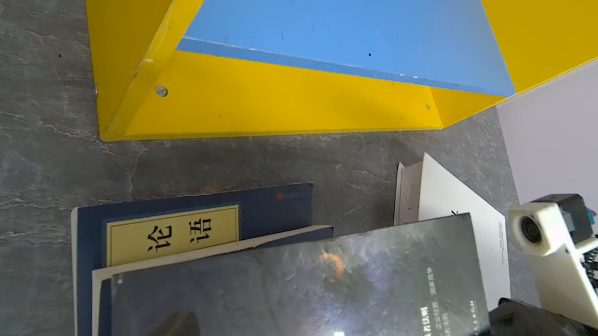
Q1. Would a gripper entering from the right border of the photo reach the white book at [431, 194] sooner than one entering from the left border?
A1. yes

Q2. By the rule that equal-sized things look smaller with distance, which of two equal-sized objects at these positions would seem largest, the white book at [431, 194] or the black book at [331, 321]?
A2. the black book

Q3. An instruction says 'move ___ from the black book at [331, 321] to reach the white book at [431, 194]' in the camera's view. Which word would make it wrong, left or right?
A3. left

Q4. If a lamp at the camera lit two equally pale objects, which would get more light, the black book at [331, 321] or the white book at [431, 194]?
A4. the black book

